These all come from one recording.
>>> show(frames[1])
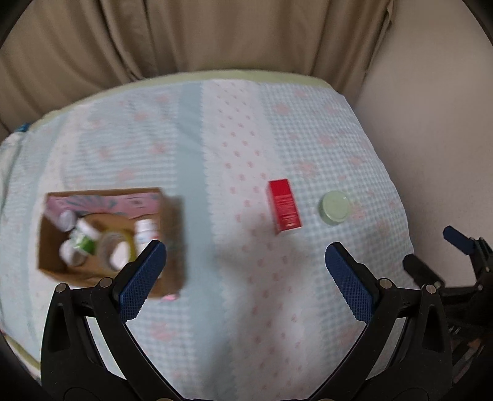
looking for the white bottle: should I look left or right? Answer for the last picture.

Left.

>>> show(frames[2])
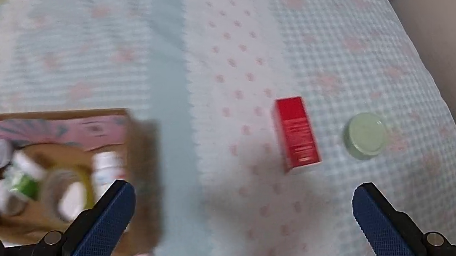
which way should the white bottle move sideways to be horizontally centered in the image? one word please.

Right.

